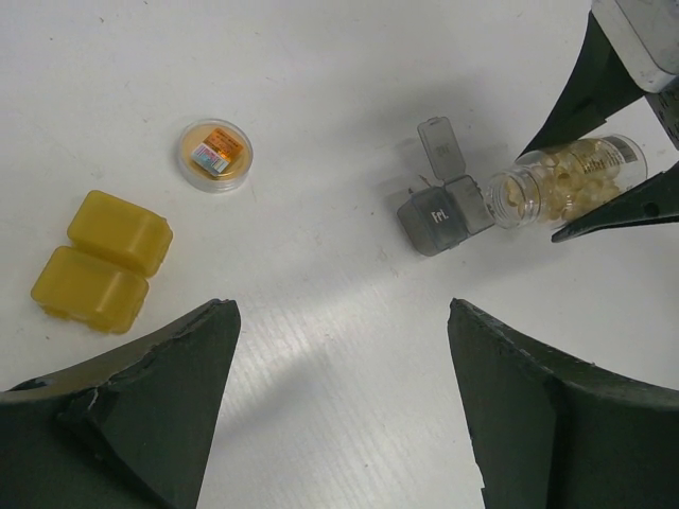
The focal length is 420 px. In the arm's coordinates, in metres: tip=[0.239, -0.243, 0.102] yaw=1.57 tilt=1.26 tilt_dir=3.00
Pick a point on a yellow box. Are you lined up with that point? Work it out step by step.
Yellow box: at (81, 286)
Going straight down, the gripper lands at: (282, 342)
Error right in the picture ≈ -0.094 m
Error up in the picture ≈ 0.013 m
Picture right, in the arm's axes = (cos(yaw), sin(yaw)) = (cos(1.57), sin(1.57)) = (0.001, 1.000)
Picture up, in the arm's axes = (-sin(yaw), cos(yaw)) = (-1.000, 0.001)
Move = error right * picture right + error up * picture up = -0.094 * (0.001, 1.000) + 0.013 * (-1.000, 0.001) = (-0.013, -0.094) m
New position = tip + move = (0.239, -0.243) + (-0.013, -0.094) = (0.226, -0.337) m
Length of the move = sqrt((-0.013)^2 + (-0.094)^2) = 0.095 m
Lined up (within 0.02 m)? 0.095 >= 0.02, so no
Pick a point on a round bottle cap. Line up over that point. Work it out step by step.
Round bottle cap: at (215, 151)
Going straight down, the gripper lands at: (282, 342)
Error right in the picture ≈ -0.046 m
Error up in the picture ≈ 0.096 m
Picture right, in the arm's axes = (cos(yaw), sin(yaw)) = (cos(1.57), sin(1.57)) = (0.001, 1.000)
Picture up, in the arm's axes = (-sin(yaw), cos(yaw)) = (-1.000, 0.001)
Move = error right * picture right + error up * picture up = -0.046 * (0.001, 1.000) + 0.096 * (-1.000, 0.001) = (-0.096, -0.046) m
New position = tip + move = (0.239, -0.243) + (-0.096, -0.046) = (0.143, -0.289) m
Length of the move = sqrt((-0.096)^2 + (-0.046)^2) = 0.106 m
Lined up before moving (within 0.02 m)? 0.106 >= 0.02, so no
